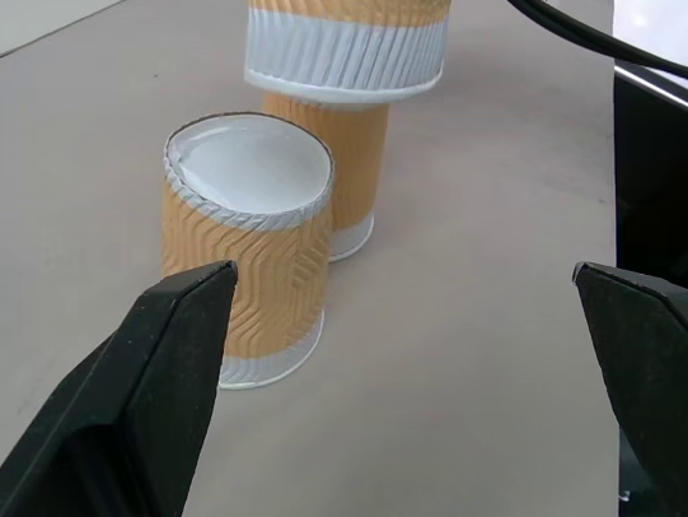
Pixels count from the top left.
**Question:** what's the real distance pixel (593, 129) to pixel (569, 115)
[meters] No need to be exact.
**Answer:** 0.02m

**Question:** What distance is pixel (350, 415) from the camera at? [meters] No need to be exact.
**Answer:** 0.19m

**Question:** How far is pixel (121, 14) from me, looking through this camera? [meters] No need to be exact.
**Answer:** 0.36m

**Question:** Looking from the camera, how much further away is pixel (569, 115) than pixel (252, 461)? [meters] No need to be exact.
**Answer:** 0.21m

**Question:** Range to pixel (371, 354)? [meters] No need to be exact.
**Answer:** 0.21m

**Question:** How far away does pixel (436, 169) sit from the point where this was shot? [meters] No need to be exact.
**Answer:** 0.30m

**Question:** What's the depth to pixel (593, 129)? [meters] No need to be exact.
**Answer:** 0.37m

